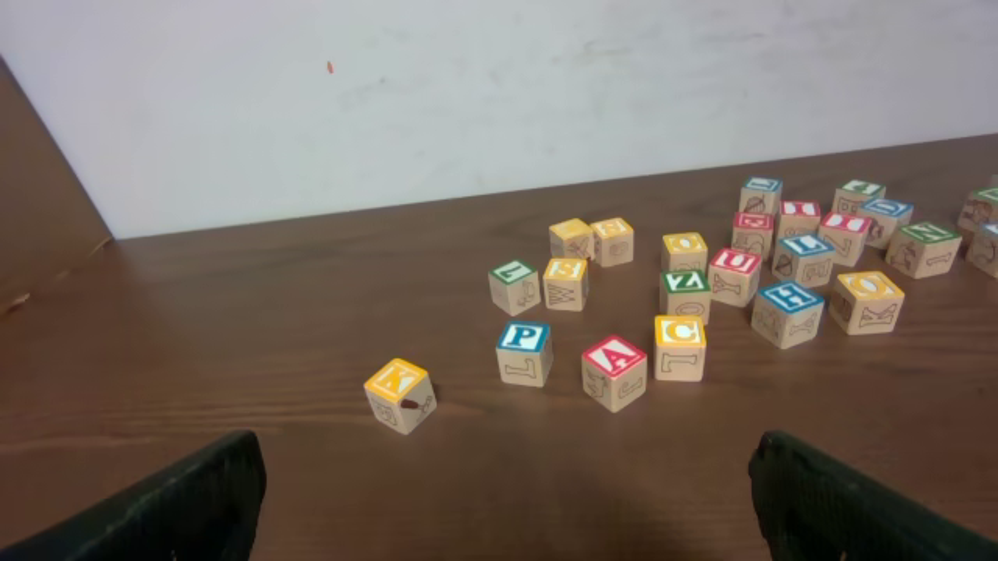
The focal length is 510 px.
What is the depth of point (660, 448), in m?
0.284
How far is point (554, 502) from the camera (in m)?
0.264
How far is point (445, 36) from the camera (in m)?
0.530
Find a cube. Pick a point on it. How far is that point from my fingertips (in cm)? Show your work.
Where the fingertips would meet: at (497, 460), depth ~ 9.5 cm
Cube: at (396, 388), depth ~ 30.8 cm
Ahead = object depth - fingertip depth = 30.8 - 9.5 = 21.3 cm
Right of the fingertips ~ -6.3 cm
Down from the fingertips ~ 3.2 cm
Total distance = sqrt(ahead**2 + right**2 + down**2) = sqrt(21.3**2 + (-6.3)**2 + 3.2**2) = 22.4 cm
